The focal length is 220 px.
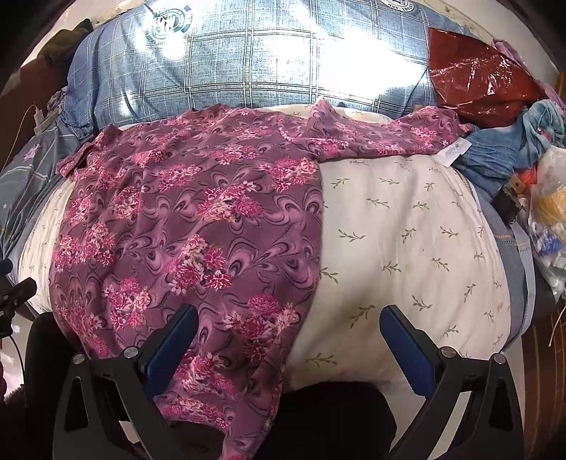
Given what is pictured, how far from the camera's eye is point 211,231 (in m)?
0.191

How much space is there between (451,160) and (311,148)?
0.275m

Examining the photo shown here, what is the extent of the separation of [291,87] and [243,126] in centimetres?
18.5

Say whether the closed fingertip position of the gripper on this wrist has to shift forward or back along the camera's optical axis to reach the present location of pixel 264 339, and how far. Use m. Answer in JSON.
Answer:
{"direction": "forward", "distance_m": 0.030}

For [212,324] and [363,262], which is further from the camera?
[363,262]

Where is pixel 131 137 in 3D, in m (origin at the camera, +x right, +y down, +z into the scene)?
(-0.295, -0.196, 0.301)

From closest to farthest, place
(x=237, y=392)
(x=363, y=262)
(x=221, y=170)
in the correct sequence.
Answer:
1. (x=237, y=392)
2. (x=363, y=262)
3. (x=221, y=170)

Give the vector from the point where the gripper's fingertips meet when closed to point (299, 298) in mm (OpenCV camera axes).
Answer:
(9, 10, 45)

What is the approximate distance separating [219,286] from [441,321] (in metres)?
0.219

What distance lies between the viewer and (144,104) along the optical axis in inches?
15.65

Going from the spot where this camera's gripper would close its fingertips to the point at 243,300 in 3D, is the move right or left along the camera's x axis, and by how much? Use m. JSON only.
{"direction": "left", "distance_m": 0.035}

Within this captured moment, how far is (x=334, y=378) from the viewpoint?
159mm

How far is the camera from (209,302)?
0.167 metres

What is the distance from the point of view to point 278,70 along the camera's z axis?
0.370 meters

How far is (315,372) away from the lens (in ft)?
0.520

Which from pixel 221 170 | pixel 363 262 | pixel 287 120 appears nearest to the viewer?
pixel 363 262

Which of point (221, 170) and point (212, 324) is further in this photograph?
point (221, 170)

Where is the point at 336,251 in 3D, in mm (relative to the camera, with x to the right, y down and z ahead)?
(46, 9, 201)

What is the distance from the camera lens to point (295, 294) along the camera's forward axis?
0.572ft

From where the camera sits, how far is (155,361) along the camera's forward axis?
0.061 meters

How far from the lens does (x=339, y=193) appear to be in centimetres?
24.0

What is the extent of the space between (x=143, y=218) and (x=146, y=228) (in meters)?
0.016

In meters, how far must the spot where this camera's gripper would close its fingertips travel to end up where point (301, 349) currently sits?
0.061

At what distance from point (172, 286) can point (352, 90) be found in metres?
0.500

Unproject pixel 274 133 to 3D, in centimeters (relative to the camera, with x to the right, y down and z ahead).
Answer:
(-1.8, -16.1, 29.8)

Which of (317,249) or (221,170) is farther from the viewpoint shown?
(221,170)

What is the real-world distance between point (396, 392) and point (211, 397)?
0.167 meters
